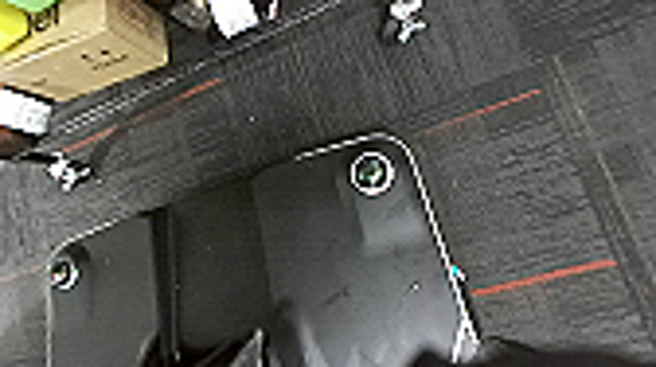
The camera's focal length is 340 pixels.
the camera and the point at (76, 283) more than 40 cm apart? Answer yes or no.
yes

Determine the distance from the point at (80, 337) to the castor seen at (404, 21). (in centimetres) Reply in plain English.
Roughly 77.9 cm in a straight line.

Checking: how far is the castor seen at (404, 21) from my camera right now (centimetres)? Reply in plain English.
63.9 cm.

